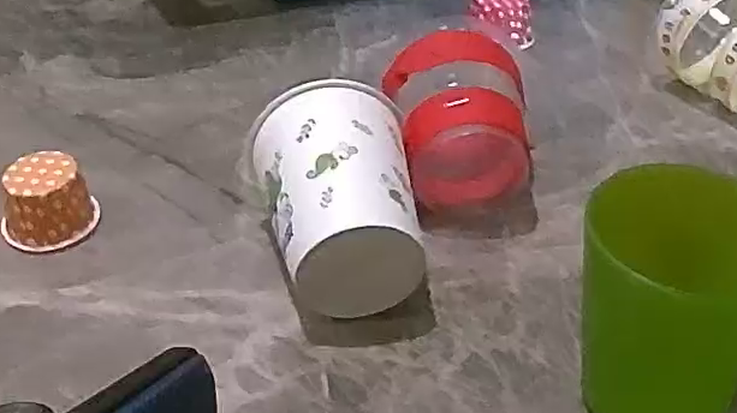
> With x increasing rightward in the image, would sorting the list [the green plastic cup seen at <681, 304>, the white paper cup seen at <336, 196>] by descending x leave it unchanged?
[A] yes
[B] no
A
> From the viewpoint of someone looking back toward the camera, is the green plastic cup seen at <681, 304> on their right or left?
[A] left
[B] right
A
